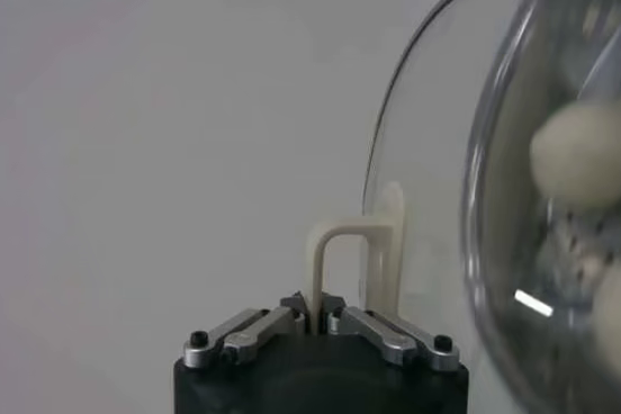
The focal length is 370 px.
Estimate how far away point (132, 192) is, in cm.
54.1
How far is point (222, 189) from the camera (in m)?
0.545
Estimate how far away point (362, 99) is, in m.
0.513
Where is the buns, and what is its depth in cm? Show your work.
Pixel: (594, 152)
Endpoints: (592, 100), (592, 208)
Size in pixels = 208 - 100 = 108 px
True size ≈ 7.1 cm
Depth = focal length * true size / size in pixels = 370 * 7.1 / 108 = 24.3 cm
